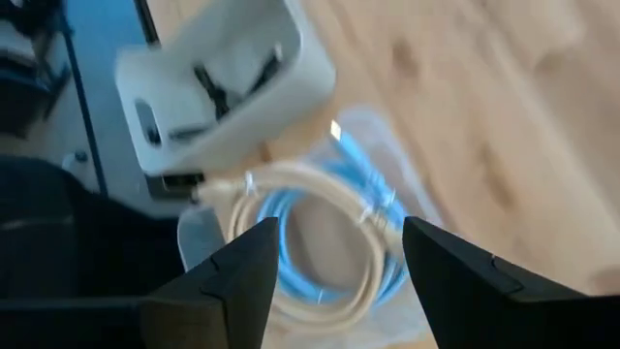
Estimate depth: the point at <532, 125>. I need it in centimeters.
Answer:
That's 22.8 cm.
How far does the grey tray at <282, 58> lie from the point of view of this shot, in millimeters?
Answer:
Around 320 mm.
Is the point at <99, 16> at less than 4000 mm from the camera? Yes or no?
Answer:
yes
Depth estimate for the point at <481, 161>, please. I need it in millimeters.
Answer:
It's about 242 mm away.
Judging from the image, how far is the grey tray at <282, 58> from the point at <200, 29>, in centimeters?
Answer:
Roughly 9.5 cm.
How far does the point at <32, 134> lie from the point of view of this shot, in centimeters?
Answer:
The point at <32, 134> sits about 235.6 cm away.
